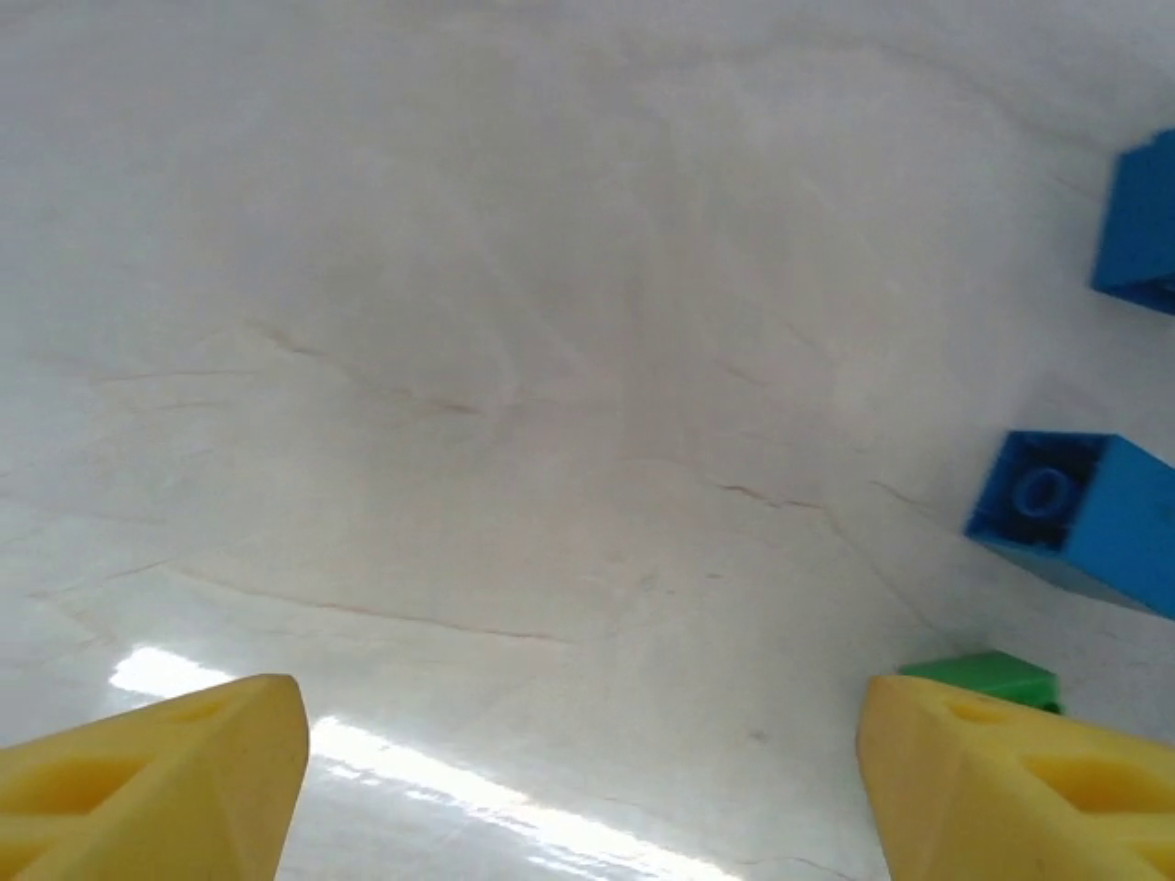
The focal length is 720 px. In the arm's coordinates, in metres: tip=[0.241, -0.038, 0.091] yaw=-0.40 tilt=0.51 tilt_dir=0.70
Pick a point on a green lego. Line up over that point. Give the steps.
Green lego: pixel (997, 674)
Going straight down, the gripper lands at: (498, 595)
Offset right in the picture ≈ 0.127 m
Offset up in the picture ≈ -0.025 m
Picture right, in the arm's axes = (cos(yaw), sin(yaw)) = (cos(-0.40), sin(-0.40)) = (0.921, -0.389)
Picture up, in the arm's axes = (-sin(yaw), cos(yaw)) = (0.389, 0.921)
Move = offset right * picture right + offset up * picture up = 0.127 * (0.921, -0.389) + (-0.025) * (0.389, 0.921) = (0.107, -0.072) m
Goal = tip + move = (0.241, -0.038) + (0.107, -0.072) = (0.348, -0.110) m
Distance to move = sqrt(0.107^2 + (-0.072)^2) = 0.129 m
Lined up before moving (within 0.02 m)? 0.129 >= 0.02, so no
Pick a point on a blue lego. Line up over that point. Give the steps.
Blue lego: pixel (1135, 256)
Going straight down, the gripper lands at: (498, 595)
Offset right in the picture ≈ 0.164 m
Offset up in the picture ≈ 0.084 m
Picture right, in the arm's axes = (cos(yaw), sin(yaw)) = (cos(-0.40), sin(-0.40)) = (0.921, -0.389)
Picture up, in the arm's axes = (-sin(yaw), cos(yaw)) = (0.389, 0.921)
Move = offset right * picture right + offset up * picture up = 0.164 * (0.921, -0.389) + 0.084 * (0.389, 0.921) = (0.184, 0.014) m
Goal = tip + move = (0.241, -0.038) + (0.184, 0.014) = (0.425, -0.024) m
Distance to move = sqrt(0.184^2 + 0.014^2) = 0.185 m
Lined up before moving (within 0.02 m)? 0.185 >= 0.02, so no
